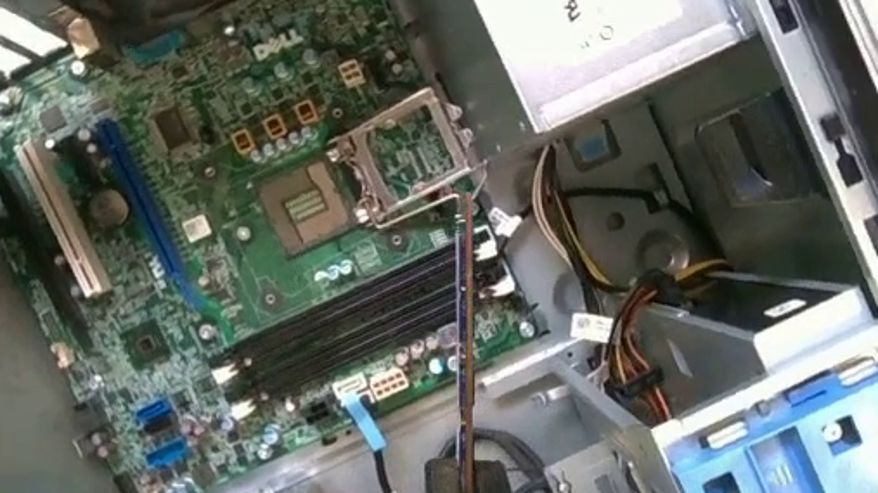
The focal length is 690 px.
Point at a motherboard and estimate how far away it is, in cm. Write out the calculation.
Position in the image: (219, 206)
Opposite edges: (38, 320), (466, 135)
Size in the image = √((466 - 38)² + (320 - 135)²) = 466 px
True size ≈ 24.9 cm
Depth = focal length × true size / size in the image = 690 × 24.9 / 466 = 36.9 cm
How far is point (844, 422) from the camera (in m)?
0.224
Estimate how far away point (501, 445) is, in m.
0.383
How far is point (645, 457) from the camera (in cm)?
25.6
